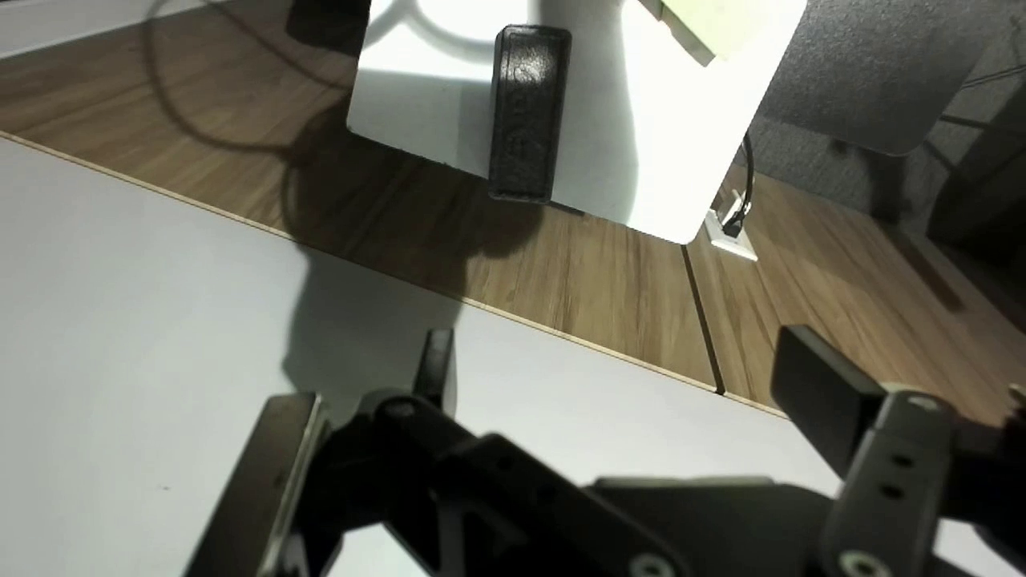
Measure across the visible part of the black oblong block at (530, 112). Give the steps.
Physical span ≈ 5.3 cm
Edges: (493, 109), (561, 116)
Apparent span = √((561 - 493)² + (116 - 109)²) = 68 px
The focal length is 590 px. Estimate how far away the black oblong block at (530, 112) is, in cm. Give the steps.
Distance from the camera = focal length · physical span / apparent span = 590 · 5.3 / 68 = 46.0 cm
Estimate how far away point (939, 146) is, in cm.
129.4
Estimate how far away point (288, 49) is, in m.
1.07
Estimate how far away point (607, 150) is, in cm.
46.3
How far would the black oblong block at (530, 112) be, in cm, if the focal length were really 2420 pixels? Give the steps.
Distance from the camera = focal length · physical span / apparent span = 2420 · 5.3 / 68 = 188.6 cm
